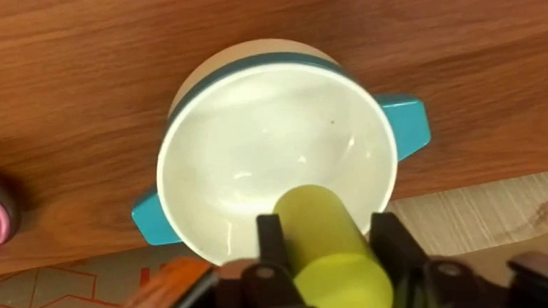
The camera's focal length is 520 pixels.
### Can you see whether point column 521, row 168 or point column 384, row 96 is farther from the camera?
point column 521, row 168

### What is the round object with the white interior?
It is a pot or bowl with side handles.

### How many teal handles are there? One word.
Two

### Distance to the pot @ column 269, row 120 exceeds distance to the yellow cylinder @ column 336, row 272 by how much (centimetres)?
18.4 cm

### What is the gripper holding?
It is holding a yellow-green cylinder.

